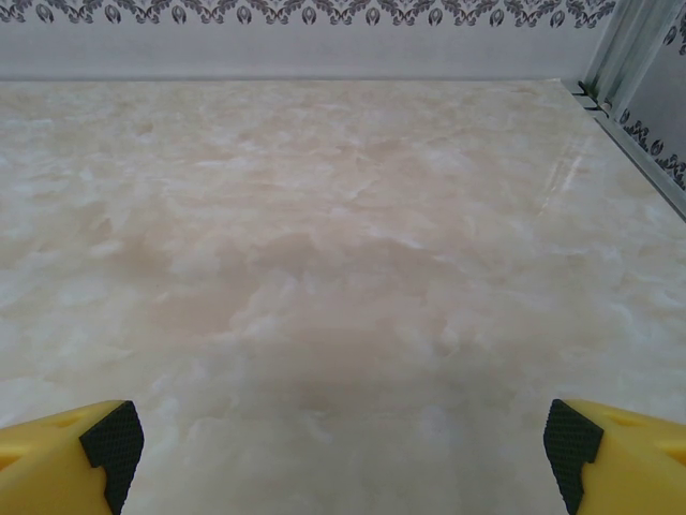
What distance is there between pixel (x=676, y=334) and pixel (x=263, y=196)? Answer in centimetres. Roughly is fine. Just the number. 24
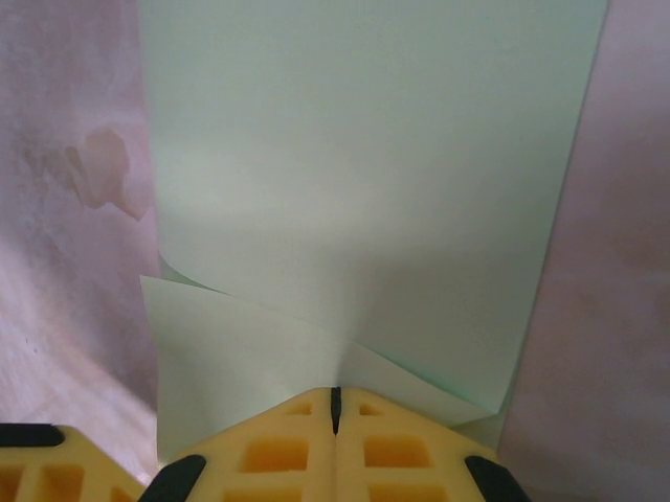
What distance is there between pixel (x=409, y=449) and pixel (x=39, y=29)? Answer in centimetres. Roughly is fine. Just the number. 17
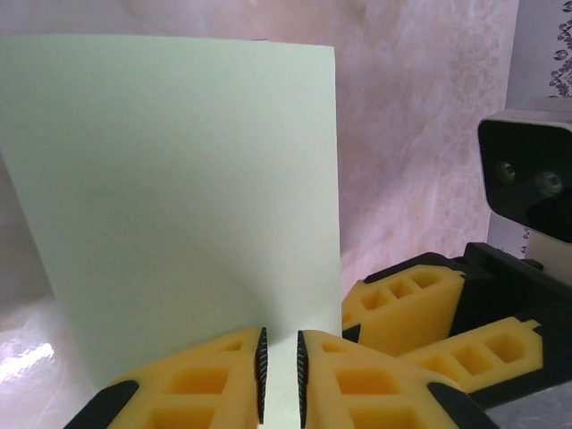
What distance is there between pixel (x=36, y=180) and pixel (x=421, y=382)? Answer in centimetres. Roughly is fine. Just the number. 8
